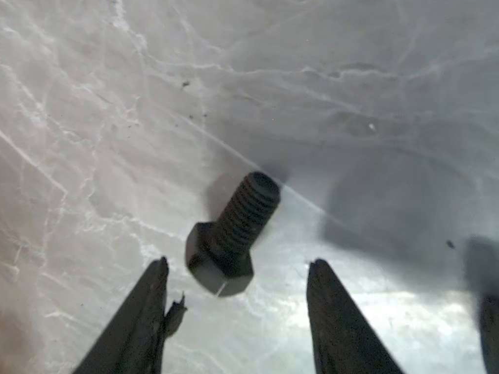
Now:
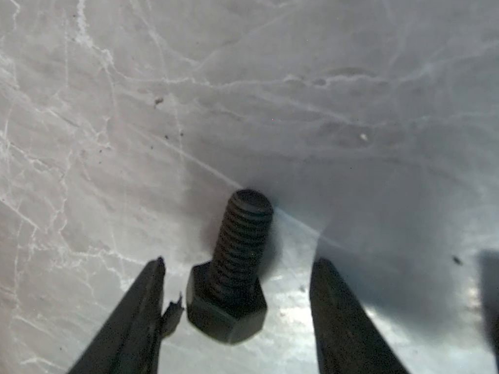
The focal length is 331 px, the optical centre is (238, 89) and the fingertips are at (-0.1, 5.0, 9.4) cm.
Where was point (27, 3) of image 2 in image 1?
out of view
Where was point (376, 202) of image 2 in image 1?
[379, 186]
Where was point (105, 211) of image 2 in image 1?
[130, 181]
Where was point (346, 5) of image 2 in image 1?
[363, 5]
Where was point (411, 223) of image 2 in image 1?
[410, 208]
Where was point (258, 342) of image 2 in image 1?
[263, 308]
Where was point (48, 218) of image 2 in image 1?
[77, 185]
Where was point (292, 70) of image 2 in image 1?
[310, 63]
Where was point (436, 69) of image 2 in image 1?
[442, 68]
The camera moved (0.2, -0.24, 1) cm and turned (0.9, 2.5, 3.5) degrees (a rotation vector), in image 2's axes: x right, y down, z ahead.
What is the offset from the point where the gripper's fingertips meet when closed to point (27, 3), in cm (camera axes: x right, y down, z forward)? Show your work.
Same point in image 1: out of view, so can't triangulate
Estimated depth: about 12.4 cm
Right of the camera: about -7.9 cm
Down from the camera: about -3.0 cm
From the fingertips = (right, down, depth) - fingertips = (-7.9, -3.0, 12.4) - (-0.1, 5.0, 9.4) = (-7.8, -8.0, 3.0) cm
Would closing now pinch that exact spot? no
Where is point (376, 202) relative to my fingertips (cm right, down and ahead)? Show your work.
Same point in image 1: (379, 186)
Lens distortion: small
Corrected for the turn = (379, 186) rotated by (-0.9, -2.5, -3.5) degrees = (369, 182)
Shift in y = 182 - 202 = -20 px
Pixels from centre = 182 - 89 = 93 px
Depth = (focal length * move down - pixels from centre * move ahead) / shift = (331 * (-0.24) - 93 * 1) / (-20) = (-79.44 - 93) / (-20) = -172.44 / (-20) = 8.6 cm
Right of the camera: about 3.6 cm
Down from the camera: about 2.7 cm
From the fingertips = (right, down, depth) - fingertips = (3.6, 2.7, 8.6) - (-0.1, 5.0, 9.4) = (3.7, -2.3, -0.8) cm
Would closing now pinch that exact spot? no
